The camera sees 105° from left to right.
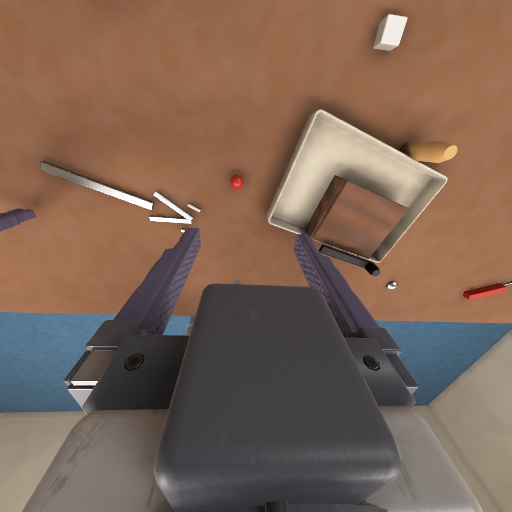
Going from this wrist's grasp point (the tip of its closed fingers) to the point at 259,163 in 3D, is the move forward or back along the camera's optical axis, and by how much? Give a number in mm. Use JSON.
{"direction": "forward", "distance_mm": 220}

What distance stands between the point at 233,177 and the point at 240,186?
0.069 feet

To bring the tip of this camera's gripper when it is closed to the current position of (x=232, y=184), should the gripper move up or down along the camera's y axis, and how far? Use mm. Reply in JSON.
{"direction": "up", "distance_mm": 126}

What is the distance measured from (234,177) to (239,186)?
1.9 centimetres

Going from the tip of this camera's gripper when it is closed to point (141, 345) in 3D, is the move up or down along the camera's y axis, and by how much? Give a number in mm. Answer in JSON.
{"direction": "down", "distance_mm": 40}

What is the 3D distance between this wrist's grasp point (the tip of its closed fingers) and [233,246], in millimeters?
315

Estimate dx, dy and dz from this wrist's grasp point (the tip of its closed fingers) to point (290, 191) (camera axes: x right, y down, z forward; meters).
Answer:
(0.079, -0.123, 0.246)

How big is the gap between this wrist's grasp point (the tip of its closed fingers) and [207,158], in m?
0.288

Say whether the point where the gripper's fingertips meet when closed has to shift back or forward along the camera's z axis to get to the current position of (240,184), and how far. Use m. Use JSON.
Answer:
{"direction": "forward", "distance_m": 0.214}

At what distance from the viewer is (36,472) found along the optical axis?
211.2 cm

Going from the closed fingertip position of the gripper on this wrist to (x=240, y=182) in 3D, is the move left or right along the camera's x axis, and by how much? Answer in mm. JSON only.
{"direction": "left", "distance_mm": 24}

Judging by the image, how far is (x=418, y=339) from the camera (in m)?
2.146

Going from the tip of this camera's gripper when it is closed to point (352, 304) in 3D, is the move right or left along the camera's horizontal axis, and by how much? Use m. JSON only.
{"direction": "right", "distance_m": 0.053}

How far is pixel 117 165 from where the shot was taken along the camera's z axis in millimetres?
378

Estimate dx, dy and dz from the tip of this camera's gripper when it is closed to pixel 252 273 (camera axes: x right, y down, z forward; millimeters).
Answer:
(-3, 61, 355)

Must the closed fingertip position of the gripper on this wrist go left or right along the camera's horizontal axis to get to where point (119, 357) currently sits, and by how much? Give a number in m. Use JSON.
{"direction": "left", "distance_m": 0.031}

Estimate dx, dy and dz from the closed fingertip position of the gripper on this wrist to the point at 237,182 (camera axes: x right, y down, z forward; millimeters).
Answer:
(-29, -128, 210)

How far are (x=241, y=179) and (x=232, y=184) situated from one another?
20mm

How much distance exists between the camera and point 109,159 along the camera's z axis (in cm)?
37.2

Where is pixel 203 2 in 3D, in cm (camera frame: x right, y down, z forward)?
(-7.5, -36.1, 27.8)
